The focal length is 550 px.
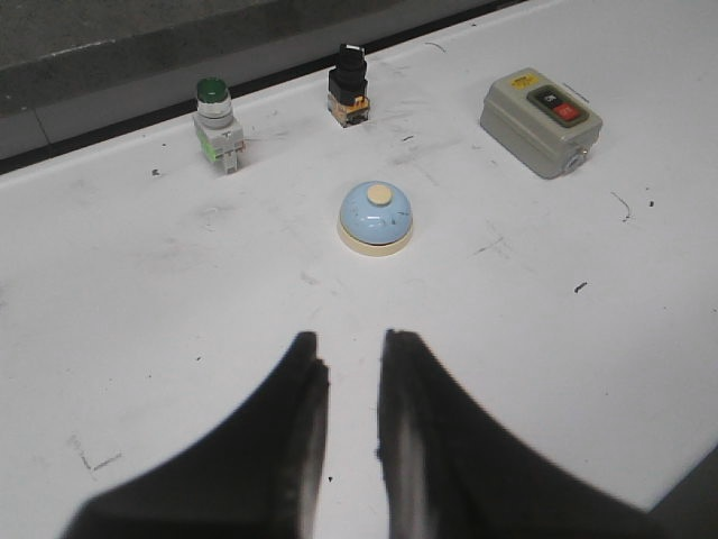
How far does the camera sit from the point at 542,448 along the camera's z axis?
35.9 centimetres

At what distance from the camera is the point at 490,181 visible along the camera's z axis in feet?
1.66

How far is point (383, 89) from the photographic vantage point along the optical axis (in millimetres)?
577

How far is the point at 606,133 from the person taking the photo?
560 mm

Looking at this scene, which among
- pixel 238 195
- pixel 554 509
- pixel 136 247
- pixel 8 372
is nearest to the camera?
pixel 554 509

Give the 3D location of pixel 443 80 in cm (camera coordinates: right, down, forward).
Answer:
(9.0, -17.7, 59.4)

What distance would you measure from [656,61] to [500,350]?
1.490 ft

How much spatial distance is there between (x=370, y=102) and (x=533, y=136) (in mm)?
166

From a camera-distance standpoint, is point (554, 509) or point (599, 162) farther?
point (599, 162)

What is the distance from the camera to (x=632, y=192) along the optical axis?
20.12 inches

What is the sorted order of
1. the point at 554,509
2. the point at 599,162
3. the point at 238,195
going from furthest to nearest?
the point at 599,162
the point at 238,195
the point at 554,509

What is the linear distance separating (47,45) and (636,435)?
0.51 m

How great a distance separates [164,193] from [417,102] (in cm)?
26.8

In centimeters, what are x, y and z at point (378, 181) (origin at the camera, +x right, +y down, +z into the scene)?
(1.5, -5.2, 45.0)

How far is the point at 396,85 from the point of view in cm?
58.3

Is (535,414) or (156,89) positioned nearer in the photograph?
(535,414)

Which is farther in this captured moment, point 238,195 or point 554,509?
point 238,195

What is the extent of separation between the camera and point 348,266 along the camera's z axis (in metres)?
0.44

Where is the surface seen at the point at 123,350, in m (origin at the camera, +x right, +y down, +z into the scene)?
(-0.161, 0.073, 0.379)

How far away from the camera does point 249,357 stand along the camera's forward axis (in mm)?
383

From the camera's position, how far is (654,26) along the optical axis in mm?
697

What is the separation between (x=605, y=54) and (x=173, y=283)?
0.55 meters

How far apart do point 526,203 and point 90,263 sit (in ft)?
1.19
